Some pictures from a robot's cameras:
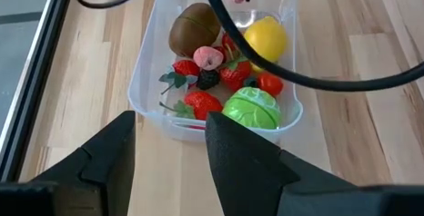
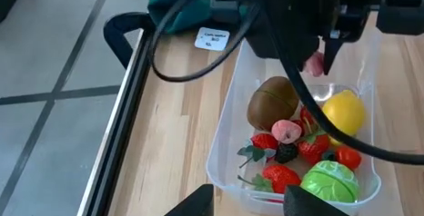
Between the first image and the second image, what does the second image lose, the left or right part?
right
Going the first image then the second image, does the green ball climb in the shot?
no
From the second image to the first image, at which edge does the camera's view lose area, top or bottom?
top
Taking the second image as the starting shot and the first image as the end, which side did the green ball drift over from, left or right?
right
